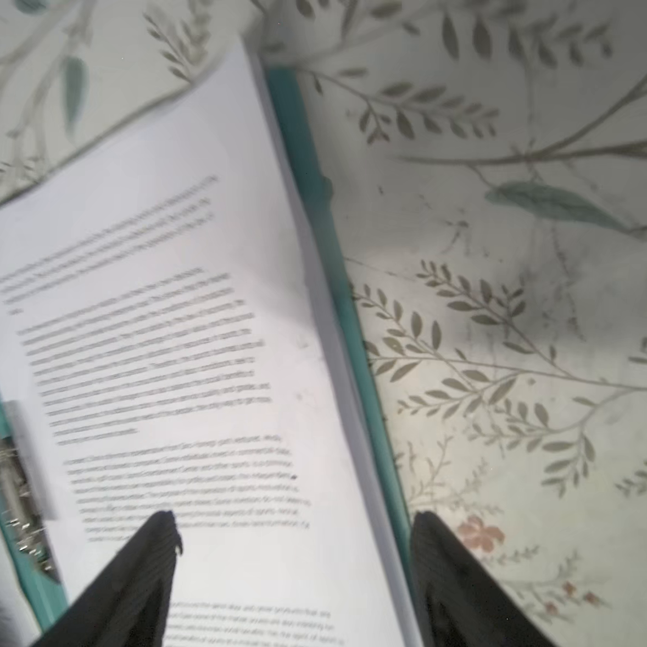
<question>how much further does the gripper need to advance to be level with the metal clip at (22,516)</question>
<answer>9.7 cm forward.</answer>
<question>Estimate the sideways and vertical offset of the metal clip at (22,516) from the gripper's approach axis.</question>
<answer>You'd move 16.9 cm to the left and 12.0 cm down.</answer>
